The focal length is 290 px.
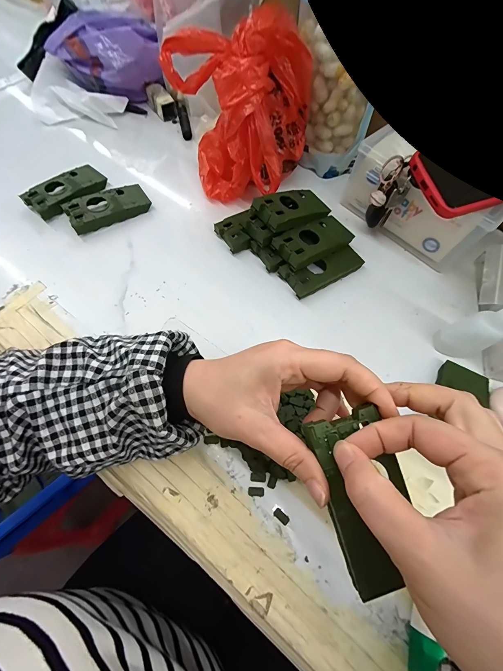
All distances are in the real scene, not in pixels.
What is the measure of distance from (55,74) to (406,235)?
24.42 inches

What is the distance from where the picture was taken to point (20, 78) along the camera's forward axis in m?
0.497

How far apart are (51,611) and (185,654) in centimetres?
18.8

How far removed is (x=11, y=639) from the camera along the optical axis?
0.506 feet

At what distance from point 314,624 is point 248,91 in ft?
1.578

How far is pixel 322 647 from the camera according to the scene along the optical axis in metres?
0.217

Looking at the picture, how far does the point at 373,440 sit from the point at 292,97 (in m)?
0.382

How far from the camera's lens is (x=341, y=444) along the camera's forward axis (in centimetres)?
16.0

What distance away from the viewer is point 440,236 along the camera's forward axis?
36.4cm

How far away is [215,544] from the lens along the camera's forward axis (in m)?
0.238

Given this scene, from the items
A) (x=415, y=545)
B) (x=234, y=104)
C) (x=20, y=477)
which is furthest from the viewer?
(x=234, y=104)

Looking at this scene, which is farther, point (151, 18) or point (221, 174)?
point (151, 18)

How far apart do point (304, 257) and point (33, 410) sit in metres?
0.289

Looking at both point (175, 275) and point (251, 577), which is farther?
point (175, 275)

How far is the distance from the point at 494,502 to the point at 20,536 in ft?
1.854

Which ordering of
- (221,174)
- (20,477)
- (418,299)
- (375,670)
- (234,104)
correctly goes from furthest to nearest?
(221,174) > (418,299) > (234,104) > (20,477) > (375,670)

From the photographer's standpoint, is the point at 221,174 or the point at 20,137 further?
the point at 20,137

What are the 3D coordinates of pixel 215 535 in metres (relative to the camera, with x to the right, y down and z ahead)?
(-0.031, 0.171, 0.241)

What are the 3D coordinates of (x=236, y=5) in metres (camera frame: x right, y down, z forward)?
(-0.020, -0.405, 0.358)

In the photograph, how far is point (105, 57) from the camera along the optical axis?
0.427 m

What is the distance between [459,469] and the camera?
0.425 ft

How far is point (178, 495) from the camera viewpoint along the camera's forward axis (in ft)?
0.820

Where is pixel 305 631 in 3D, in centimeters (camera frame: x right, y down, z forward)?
(4.1, 22.9, 22.0)
